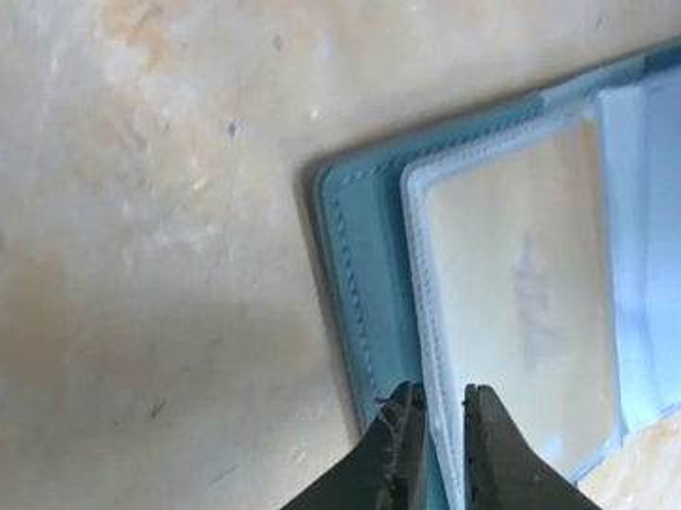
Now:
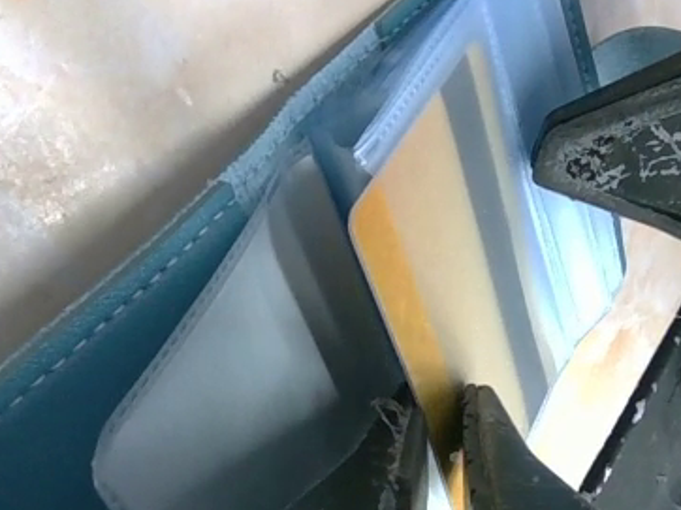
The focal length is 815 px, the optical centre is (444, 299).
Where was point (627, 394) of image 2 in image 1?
out of view
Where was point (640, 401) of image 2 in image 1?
out of view
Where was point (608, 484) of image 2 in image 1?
out of view
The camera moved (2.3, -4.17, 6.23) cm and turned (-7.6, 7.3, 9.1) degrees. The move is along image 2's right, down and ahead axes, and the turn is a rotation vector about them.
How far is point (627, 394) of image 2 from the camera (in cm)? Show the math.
Match in image 1: out of view, so can't triangulate
Depth by eye: about 25.2 cm
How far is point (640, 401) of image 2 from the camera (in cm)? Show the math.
Match in image 1: out of view, so can't triangulate
Depth by eye: about 26.1 cm
